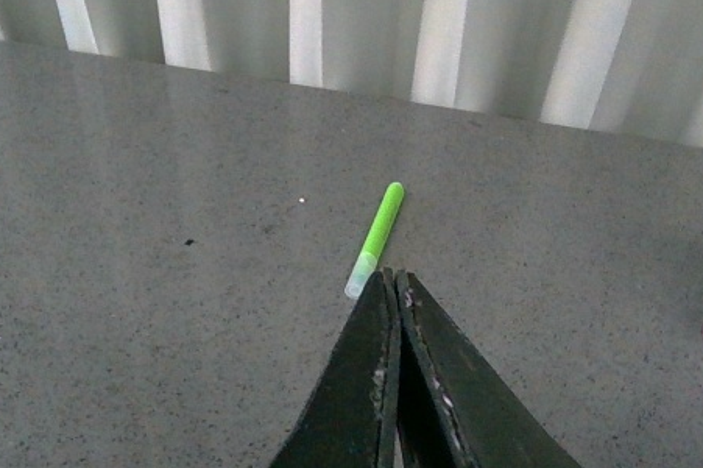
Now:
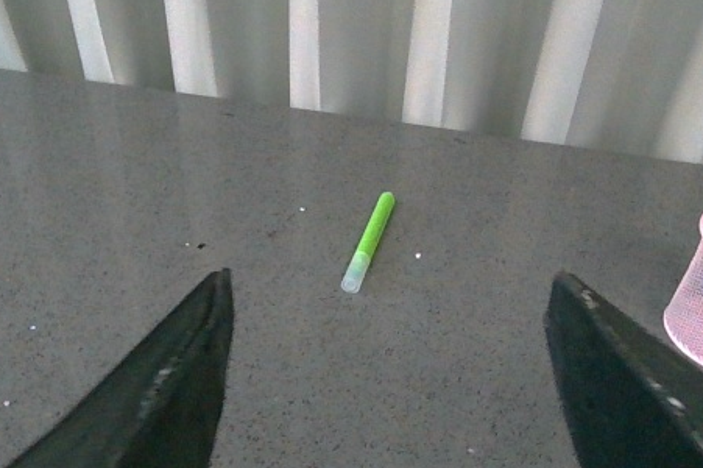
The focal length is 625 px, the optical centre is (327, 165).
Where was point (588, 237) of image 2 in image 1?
[617, 236]
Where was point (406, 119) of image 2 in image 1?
[416, 98]
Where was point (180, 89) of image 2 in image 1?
[170, 62]
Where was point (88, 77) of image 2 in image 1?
[70, 47]
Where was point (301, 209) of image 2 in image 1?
[301, 200]
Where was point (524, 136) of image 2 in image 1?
[544, 119]
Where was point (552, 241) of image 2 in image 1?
[578, 240]
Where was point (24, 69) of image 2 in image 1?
[1, 37]
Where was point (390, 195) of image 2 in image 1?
[399, 186]
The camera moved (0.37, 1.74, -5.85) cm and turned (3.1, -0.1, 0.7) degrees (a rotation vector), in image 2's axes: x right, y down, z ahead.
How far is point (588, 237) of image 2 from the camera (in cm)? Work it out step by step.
Same point in image 1: (617, 236)
Lens distortion: small
With the camera's turn undone = (617, 236) rotated by (-3.1, 0.1, -0.7) degrees = (622, 267)
Parallax in x = 622 - 588 = 34 px
Pixels from centre = 622 - 327 = 295 px
Depth = (focal length * move right - pixels from centre * move ahead) / parallax = (625 * 0.37 - 295 * (-5.85)) / 34 = (231.25 - (-1725.75)) / 34 = 1957 / 34 = 57.6 cm
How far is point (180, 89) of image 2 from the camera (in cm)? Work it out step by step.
Same point in image 1: (170, 62)
Lens distortion: small
With the camera's turn undone = (170, 62) rotated by (-3.1, 0.1, -0.7) degrees = (171, 98)
Parallax in x = 171 - 180 = -9 px, too small to triangulate
Depth ≈ 81.1 cm
